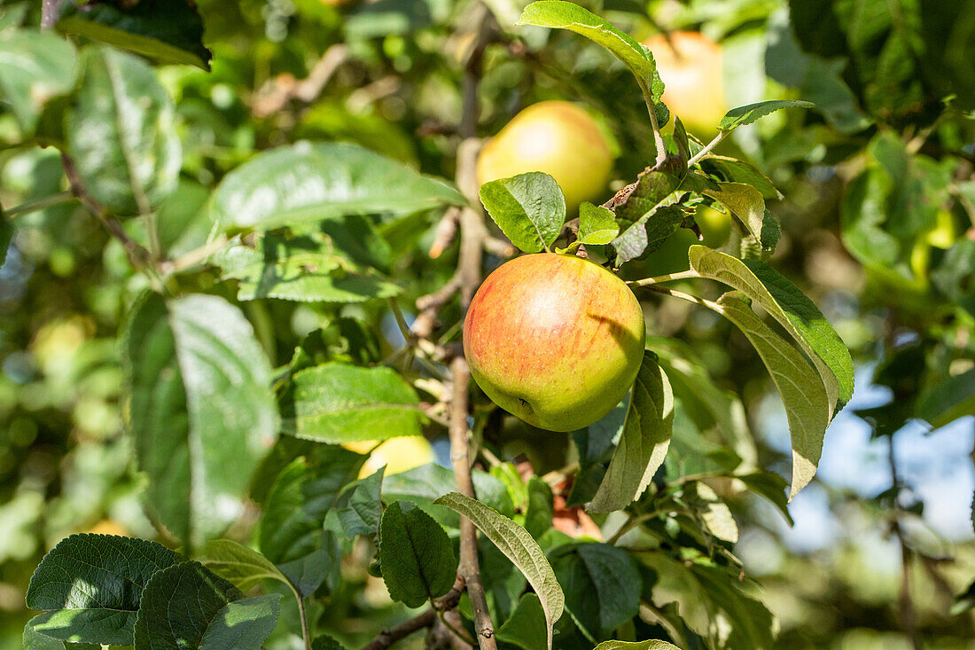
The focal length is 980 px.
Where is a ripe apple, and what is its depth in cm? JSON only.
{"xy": [554, 339], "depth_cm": 34.5}
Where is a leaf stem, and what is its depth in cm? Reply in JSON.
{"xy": [654, 123], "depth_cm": 34.5}
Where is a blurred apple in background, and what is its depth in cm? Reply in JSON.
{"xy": [552, 151], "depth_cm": 55.8}
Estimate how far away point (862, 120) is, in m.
0.536
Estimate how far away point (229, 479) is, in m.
0.382
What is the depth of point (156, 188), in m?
0.425
